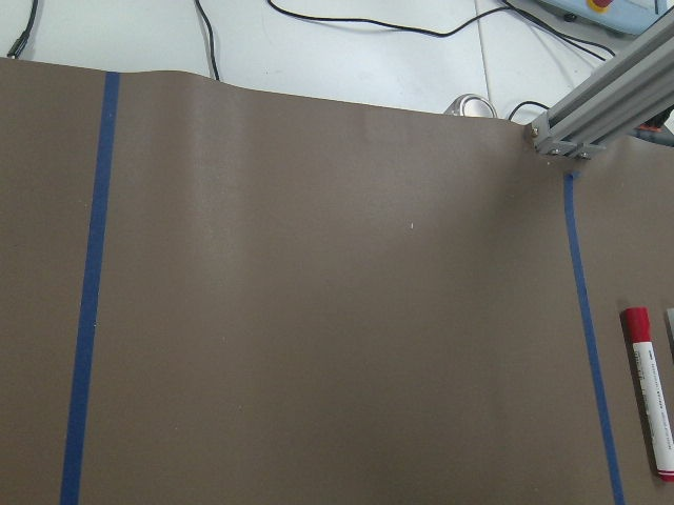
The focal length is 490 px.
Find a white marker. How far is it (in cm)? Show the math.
Pixel: (637, 321)
Edge pixels: (635, 308), (669, 481)
Size in pixels = √((669 - 635)² + (481 - 308)²) = 176 px
Actual size ≈ 14.4 cm
Depth = focal length · actual size / size in pixels = 490 · 14.4 / 176 = 40.1 cm
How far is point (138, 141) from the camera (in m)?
0.362
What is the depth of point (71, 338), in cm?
31.5
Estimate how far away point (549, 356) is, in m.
0.410
